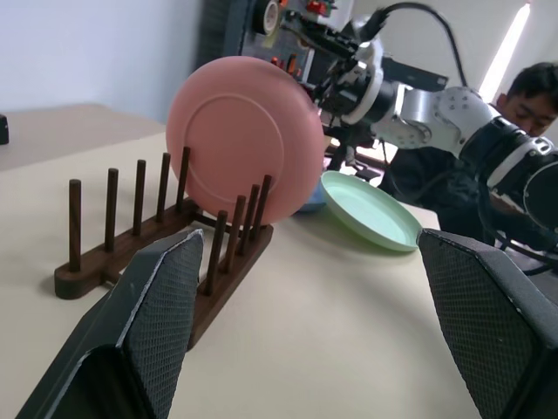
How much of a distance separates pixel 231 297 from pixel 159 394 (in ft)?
0.853

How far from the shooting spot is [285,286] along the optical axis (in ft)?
1.184

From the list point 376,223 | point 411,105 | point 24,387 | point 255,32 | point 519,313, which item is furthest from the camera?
point 255,32

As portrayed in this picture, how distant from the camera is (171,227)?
0.386 metres

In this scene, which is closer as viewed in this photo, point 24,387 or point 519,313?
point 519,313

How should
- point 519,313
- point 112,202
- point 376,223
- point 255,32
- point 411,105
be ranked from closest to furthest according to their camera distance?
1. point 519,313
2. point 112,202
3. point 411,105
4. point 376,223
5. point 255,32

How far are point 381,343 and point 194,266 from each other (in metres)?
0.271

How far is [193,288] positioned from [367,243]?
1.439 feet

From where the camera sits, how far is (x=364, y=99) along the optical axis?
1.191 feet

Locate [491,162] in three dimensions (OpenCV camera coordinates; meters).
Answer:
(0.219, -0.050, 0.354)

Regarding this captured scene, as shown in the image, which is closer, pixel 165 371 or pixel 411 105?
pixel 165 371

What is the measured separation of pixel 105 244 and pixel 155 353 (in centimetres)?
27.7

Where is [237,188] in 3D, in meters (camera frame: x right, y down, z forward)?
(-0.047, -0.025, 0.393)

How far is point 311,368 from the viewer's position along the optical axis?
0.269m

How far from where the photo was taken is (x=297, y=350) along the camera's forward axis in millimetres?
283

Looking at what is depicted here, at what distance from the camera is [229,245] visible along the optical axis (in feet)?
1.079

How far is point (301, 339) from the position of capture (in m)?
0.296

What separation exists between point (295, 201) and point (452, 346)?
307 mm

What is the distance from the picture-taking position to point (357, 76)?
35.2 centimetres

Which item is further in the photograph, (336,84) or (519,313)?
(336,84)

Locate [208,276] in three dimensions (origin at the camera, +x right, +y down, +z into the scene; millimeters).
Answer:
(-61, 57, 299)

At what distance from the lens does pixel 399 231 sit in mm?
571
